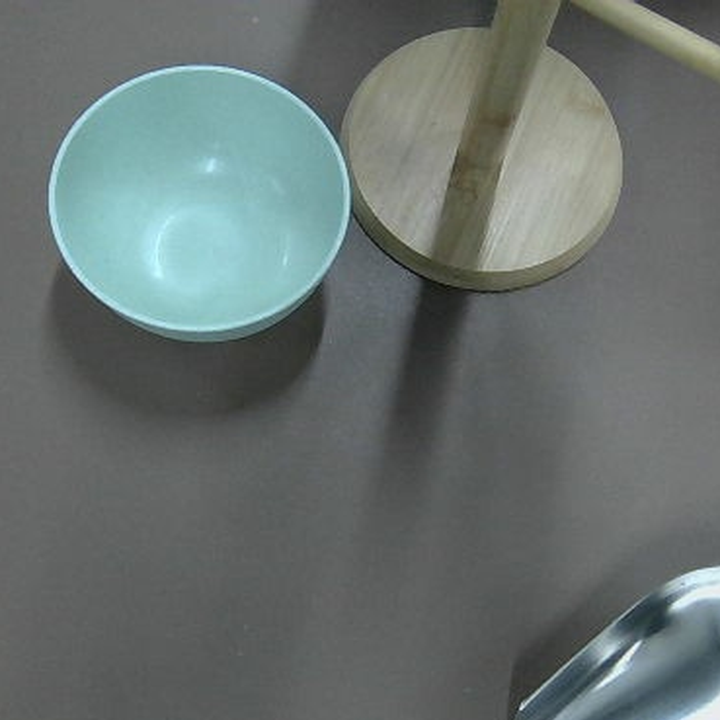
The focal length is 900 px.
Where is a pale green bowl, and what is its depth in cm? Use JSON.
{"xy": [200, 184], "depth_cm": 45.3}
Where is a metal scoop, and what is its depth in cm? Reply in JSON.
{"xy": [715, 693], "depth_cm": 39.7}
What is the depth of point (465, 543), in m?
0.431
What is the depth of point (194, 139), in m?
0.445
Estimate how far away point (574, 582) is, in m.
0.429
